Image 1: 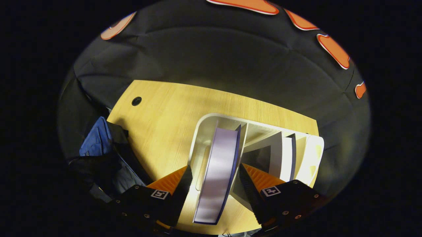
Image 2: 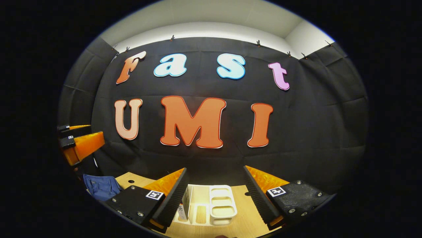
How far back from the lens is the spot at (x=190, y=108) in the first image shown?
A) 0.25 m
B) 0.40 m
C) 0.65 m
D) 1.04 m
B)
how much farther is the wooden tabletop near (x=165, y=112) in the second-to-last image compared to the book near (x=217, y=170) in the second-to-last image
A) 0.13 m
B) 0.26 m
B)
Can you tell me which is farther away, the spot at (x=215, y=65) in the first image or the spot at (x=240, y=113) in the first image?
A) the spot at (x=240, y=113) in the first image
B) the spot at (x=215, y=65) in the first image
A)
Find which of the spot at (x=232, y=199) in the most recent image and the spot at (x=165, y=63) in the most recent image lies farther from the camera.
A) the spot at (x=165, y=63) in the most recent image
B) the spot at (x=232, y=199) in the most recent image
A)
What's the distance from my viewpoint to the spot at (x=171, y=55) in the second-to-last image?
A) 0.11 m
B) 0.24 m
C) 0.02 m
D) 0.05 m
B)
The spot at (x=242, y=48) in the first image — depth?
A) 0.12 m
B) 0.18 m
B)
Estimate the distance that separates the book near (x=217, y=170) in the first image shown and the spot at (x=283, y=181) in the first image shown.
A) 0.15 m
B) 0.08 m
B)
